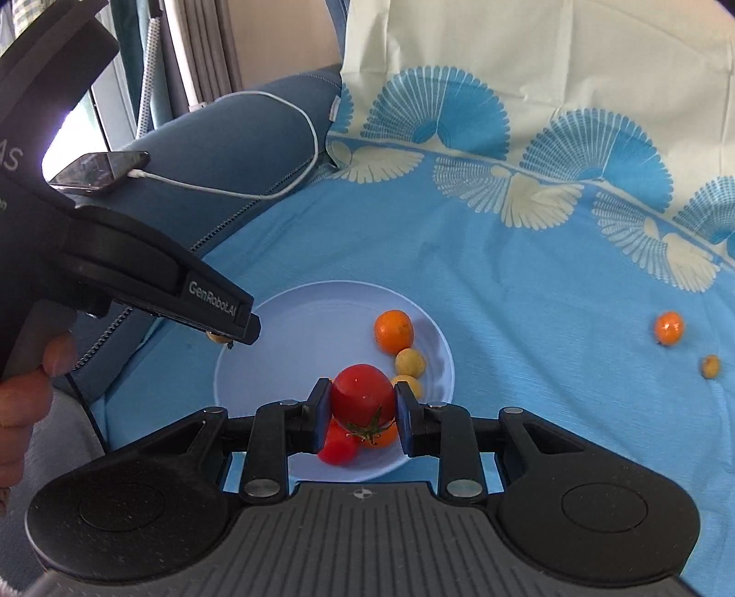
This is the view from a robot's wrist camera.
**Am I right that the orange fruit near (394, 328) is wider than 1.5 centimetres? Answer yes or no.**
yes

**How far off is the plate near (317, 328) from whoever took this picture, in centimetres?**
It's roughly 31.5 centimetres from the lens.

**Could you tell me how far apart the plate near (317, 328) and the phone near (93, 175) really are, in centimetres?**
Just about 30.5 centimetres.

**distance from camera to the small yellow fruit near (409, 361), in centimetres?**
Maybe 27.3 centimetres.

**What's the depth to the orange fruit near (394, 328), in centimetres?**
Close to 28.2 centimetres.

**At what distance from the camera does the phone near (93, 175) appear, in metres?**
I'd estimate 0.267 metres.

